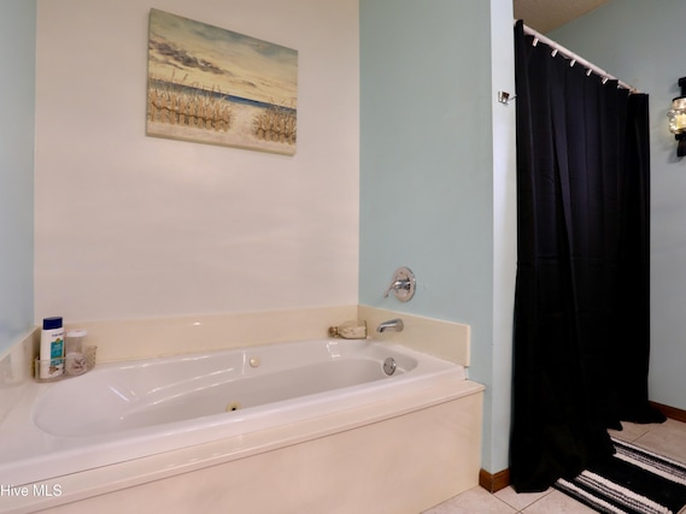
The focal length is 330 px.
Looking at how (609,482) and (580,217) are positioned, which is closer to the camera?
(609,482)

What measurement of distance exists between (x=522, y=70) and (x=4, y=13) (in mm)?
1876

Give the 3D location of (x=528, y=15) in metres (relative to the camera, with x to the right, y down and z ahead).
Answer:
(1.40, -1.83, 2.52)

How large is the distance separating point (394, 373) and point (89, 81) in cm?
192

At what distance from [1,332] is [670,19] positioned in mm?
3677

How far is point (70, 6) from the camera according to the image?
1403mm

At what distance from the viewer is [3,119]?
1.02 meters

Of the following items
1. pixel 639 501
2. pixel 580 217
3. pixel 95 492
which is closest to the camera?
pixel 95 492

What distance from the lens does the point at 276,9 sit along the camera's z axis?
1.85 m

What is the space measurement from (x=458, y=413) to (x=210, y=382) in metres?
1.10

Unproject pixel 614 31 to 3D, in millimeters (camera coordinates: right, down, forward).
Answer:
(1890, -1569, 2334)

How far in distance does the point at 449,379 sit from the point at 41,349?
1.59 meters

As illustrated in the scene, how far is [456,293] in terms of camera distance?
1505mm

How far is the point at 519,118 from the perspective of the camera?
4.70ft

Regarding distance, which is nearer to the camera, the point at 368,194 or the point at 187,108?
the point at 187,108

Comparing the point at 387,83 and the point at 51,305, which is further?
the point at 387,83

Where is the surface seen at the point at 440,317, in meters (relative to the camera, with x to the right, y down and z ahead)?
(0.46, 0.29, 1.57)

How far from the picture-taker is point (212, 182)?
167 cm

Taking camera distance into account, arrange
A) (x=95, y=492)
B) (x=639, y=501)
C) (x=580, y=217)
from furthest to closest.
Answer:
(x=580, y=217) > (x=639, y=501) > (x=95, y=492)

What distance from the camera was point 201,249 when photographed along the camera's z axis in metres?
1.66

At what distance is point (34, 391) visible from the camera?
3.69ft

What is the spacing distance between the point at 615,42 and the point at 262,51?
95.3 inches

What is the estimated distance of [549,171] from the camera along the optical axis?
1.51 metres
